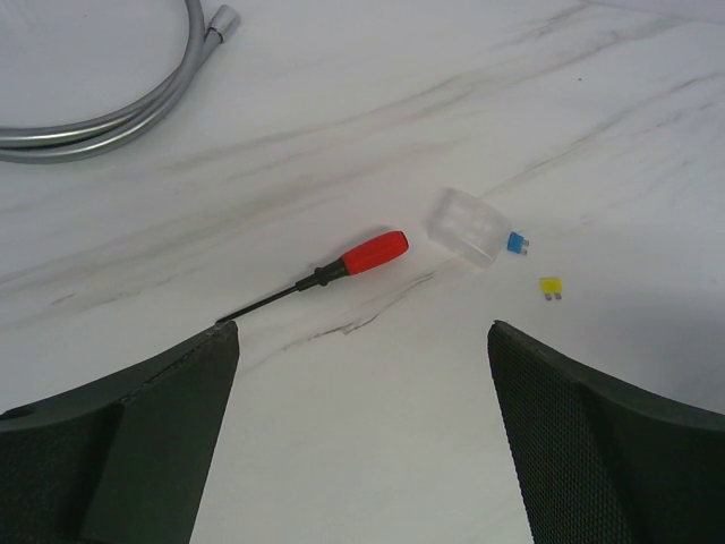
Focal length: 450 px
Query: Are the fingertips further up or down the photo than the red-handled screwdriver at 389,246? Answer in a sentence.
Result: In the photo, the fingertips appear further down.
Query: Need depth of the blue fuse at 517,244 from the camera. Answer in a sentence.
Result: The estimated depth of the blue fuse at 517,244 from the camera is 41.0 centimeters.
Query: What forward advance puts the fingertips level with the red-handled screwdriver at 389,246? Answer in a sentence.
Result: To be level with the red-handled screwdriver, the gripper must still advance 16.9 centimeters.
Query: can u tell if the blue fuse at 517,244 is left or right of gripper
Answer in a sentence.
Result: The blue fuse at 517,244 is positioned to the gripper's right.
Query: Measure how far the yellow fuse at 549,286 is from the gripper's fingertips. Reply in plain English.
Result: Distance from the fingertips to the yellow fuse at 549,286: 30.7 centimeters.
